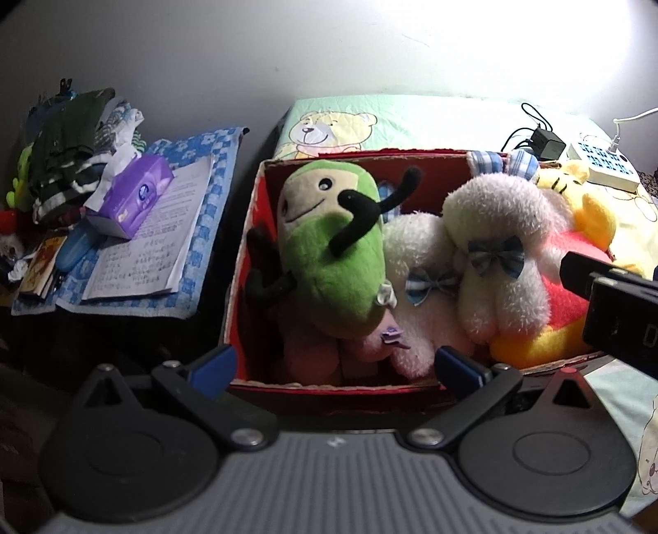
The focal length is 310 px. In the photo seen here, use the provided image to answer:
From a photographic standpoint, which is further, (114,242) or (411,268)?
(114,242)

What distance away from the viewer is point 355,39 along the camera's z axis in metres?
0.458

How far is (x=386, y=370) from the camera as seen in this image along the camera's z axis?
210mm

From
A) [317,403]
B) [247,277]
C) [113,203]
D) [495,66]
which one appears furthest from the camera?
[495,66]

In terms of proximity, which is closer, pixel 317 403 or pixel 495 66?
pixel 317 403

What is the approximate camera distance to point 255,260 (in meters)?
0.207

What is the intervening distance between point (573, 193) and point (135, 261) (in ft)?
1.737

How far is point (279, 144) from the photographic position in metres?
0.481

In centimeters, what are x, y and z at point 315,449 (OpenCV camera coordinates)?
(-0.5, 3.7, 5.6)

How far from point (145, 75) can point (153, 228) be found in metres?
0.401

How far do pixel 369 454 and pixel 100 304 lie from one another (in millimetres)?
470

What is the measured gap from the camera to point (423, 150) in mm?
243

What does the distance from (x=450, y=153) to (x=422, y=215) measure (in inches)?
2.92

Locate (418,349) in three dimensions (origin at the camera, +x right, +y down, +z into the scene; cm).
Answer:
(5.4, 5.2, 20.1)

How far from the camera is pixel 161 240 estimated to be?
402mm

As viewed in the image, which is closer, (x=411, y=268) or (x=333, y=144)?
(x=411, y=268)

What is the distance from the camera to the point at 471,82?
0.513 meters

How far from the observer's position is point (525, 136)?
1.508ft

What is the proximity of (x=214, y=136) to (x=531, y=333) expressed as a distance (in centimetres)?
62.1

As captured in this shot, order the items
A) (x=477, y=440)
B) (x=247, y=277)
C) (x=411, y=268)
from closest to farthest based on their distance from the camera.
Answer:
1. (x=477, y=440)
2. (x=247, y=277)
3. (x=411, y=268)

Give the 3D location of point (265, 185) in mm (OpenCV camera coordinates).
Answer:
(-63, -75, 251)

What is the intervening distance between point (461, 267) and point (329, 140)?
0.357 metres

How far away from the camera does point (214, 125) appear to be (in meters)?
0.617
